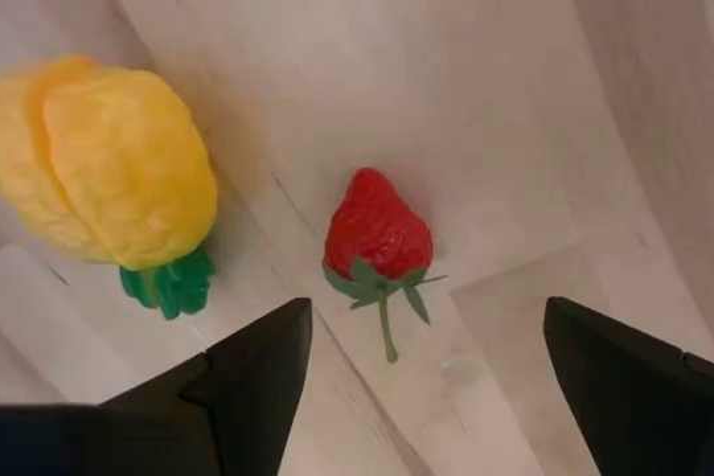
If the robot picked up the small red strawberry at (378, 243), it would carry it to the yellow fruit at (90, 151) by moving it to the left in the frame.
In this shot, the vertical image direction of the small red strawberry at (378, 243) with respect to the yellow fruit at (90, 151) is down.
